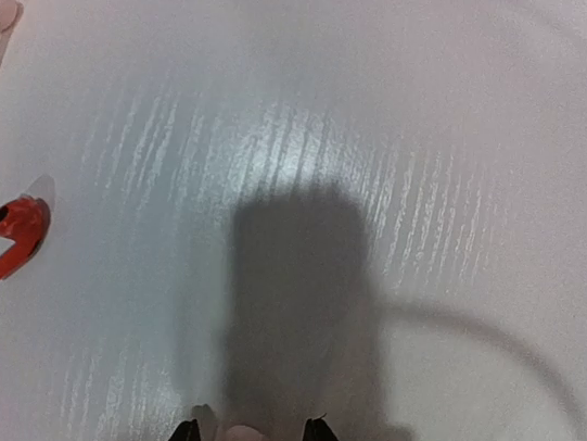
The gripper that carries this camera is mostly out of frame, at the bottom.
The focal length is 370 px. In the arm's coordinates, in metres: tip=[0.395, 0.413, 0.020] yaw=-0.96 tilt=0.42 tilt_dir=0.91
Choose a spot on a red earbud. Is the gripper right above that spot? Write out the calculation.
Red earbud: pixel (22, 221)
Going straight down, the gripper lands at: (253, 430)
Error right in the picture ≈ -0.063 m
Error up in the picture ≈ 0.061 m
Picture right, in the arm's axes = (cos(yaw), sin(yaw)) = (cos(-0.96), sin(-0.96)) = (0.574, -0.819)
Picture up, in the arm's axes = (-sin(yaw), cos(yaw)) = (0.819, 0.574)
Move = error right · picture right + error up · picture up = -0.063 · (0.574, -0.819) + 0.061 · (0.819, 0.574) = (0.014, 0.087) m
Goal = tip + move = (0.395, 0.413) + (0.014, 0.087) = (0.409, 0.500) m
Length of the move = √(0.014² + 0.087²) = 0.088 m
Lined up (within 0.02 m)? 0.088 ≥ 0.02, so no
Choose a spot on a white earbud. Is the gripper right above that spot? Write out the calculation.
White earbud: pixel (0, 11)
Going straight down, the gripper lands at: (253, 430)
Error right in the picture ≈ -0.085 m
Error up in the picture ≈ 0.138 m
Picture right, in the arm's axes = (cos(yaw), sin(yaw)) = (cos(-0.96), sin(-0.96)) = (0.574, -0.819)
Picture up, in the arm's axes = (-sin(yaw), cos(yaw)) = (0.819, 0.574)
Move = error right · picture right + error up · picture up = -0.085 · (0.574, -0.819) + 0.138 · (0.819, 0.574) = (0.064, 0.149) m
Goal = tip + move = (0.395, 0.413) + (0.064, 0.149) = (0.459, 0.562) m
Length of the move = √(0.064² + 0.149²) = 0.162 m
Lined up (within 0.02 m)? 0.162 ≥ 0.02, so no
